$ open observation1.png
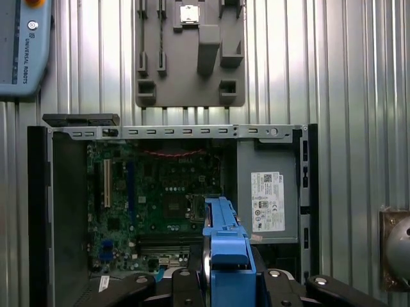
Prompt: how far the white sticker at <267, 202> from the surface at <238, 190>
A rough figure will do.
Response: The actual distance between the white sticker at <267, 202> and the surface at <238, 190> is close to 41 mm.

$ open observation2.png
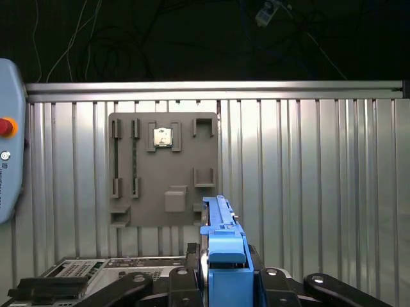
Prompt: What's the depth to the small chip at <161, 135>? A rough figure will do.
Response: In camera coordinates, the small chip at <161, 135> has a depth of 474 mm.

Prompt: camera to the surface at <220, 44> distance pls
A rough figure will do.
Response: The surface at <220, 44> appears at a camera distance of 1342 mm.

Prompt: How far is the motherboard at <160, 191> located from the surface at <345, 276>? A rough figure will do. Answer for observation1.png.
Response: Measured in 3D, the distance from the motherboard at <160, 191> to the surface at <345, 276> is 401 mm.

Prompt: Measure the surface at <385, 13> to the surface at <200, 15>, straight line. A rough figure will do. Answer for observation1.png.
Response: Taking depth into account, the surface at <385, 13> and the surface at <200, 15> are 378 mm apart.

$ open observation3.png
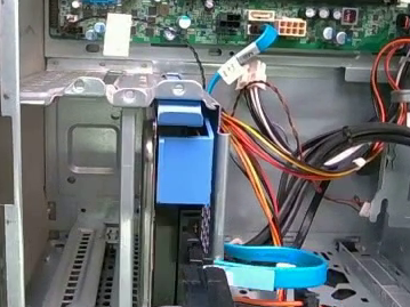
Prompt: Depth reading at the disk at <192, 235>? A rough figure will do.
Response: The disk at <192, 235> lies at roughly 186 mm from the camera.

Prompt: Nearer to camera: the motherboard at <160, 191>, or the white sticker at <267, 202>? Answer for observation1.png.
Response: Comparing how far the motherboard at <160, 191> and the white sticker at <267, 202> are from the camera, the nearer is the white sticker.

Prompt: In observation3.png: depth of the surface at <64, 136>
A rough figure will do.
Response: The photo places the surface at <64, 136> at a depth of 319 mm.

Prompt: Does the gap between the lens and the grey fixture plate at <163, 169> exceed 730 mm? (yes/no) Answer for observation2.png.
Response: no

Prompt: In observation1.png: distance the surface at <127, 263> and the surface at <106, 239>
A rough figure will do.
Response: The real-world distance between the surface at <127, 263> and the surface at <106, 239> is approximately 59 mm.

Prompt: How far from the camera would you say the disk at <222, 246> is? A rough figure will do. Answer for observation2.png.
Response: Looking through the camera, the disk at <222, 246> is about 121 mm away.

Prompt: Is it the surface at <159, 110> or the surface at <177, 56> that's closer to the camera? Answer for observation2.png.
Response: In the depth comparison of the surface at <159, 110> and the surface at <177, 56>, the closer one is the surface at <159, 110>.

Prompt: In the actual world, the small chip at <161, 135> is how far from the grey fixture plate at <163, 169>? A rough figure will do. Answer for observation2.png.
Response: Going straight from the small chip at <161, 135> to the grey fixture plate at <163, 169> covers 64 mm.

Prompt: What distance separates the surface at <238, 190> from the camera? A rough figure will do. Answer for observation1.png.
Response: Looking through the camera, the surface at <238, 190> is about 331 mm away.

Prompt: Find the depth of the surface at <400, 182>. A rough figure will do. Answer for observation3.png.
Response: The camera depth at the surface at <400, 182> is 299 mm.

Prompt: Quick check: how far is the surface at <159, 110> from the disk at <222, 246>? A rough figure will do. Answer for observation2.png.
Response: A straight line from the surface at <159, 110> to the disk at <222, 246> would be 410 mm long.

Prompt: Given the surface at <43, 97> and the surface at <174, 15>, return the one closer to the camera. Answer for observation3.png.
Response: Depth-wise, of the surface at <43, 97> and the surface at <174, 15>, the nearer is the surface at <43, 97>.

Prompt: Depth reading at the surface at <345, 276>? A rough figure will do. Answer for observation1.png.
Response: Relative to the camera, the surface at <345, 276> sits at a depth of 498 mm.

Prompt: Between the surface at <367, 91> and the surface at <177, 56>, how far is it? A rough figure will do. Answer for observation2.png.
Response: From the surface at <177, 56> to the surface at <367, 91> it is 1026 mm.

